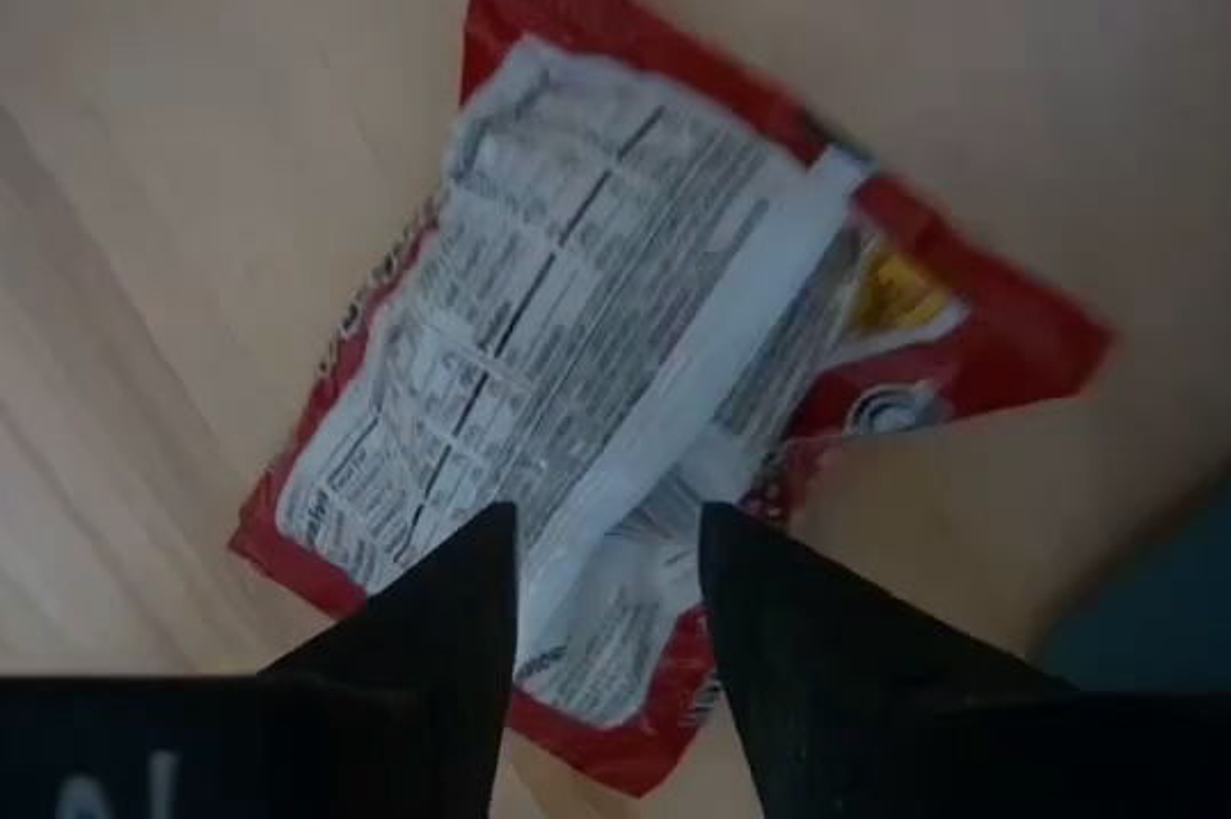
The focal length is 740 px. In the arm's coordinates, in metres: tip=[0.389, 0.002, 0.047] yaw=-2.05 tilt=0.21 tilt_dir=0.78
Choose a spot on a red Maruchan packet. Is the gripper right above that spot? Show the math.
Red Maruchan packet: pixel (596, 339)
Spot straight below the gripper: (636, 491)
Error right in the picture ~ -0.006 m
Error up in the picture ~ 0.027 m
Picture right, in the arm's axes = (cos(yaw), sin(yaw)) = (cos(-2.05), sin(-2.05)) = (-0.461, -0.887)
Picture up, in the arm's axes = (-sin(yaw), cos(yaw)) = (0.887, -0.461)
Move = error right * picture right + error up * picture up = -0.006 * (-0.461, -0.887) + 0.027 * (0.887, -0.461) = (0.027, -0.007) m
Target = tip + move = (0.389, 0.002) + (0.027, -0.007) = (0.416, -0.005) m
Length of the move = sqrt(0.027**2 + (-0.007)**2) = 0.028 m
Lined up (within 0.02 m)? 0.028 >= 0.02, so no
